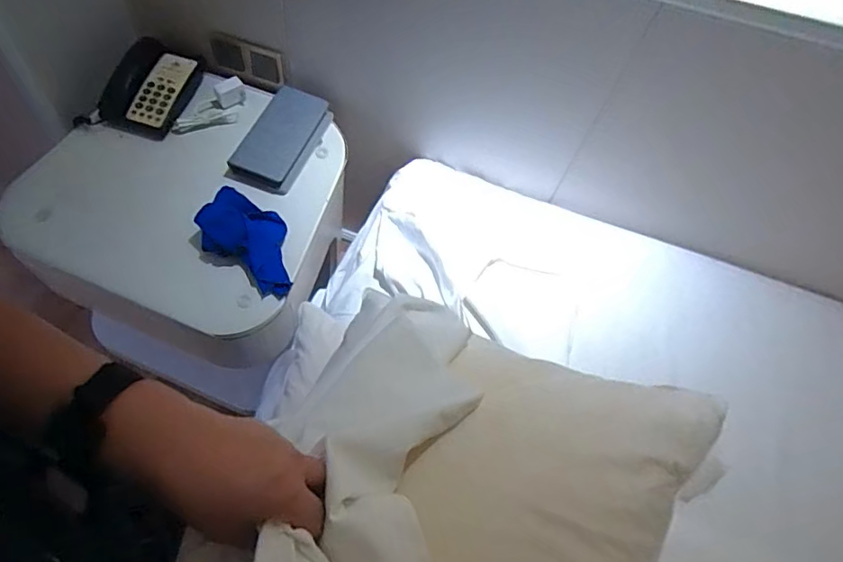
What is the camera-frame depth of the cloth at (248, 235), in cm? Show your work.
Opposite edges: (196, 212), (291, 287)
Real size across the line of sight ≈ 21.1 cm
Size in pixels = √((291 − 196)² + (287 − 212)²) = 121 px
Focal length ≈ 530 px
Distance = focal length × real size / size in pixels = 530 × 21.1 / 121 = 92.4 cm
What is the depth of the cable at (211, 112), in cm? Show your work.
Opposite edges: (176, 134), (238, 77)
Real size across the line of sight ≈ 17.4 cm
Size in pixels = √((238 − 176)² + (134 − 77)²) = 84 px
Distance = focal length × real size / size in pixels = 530 × 17.4 / 84 = 109.8 cm
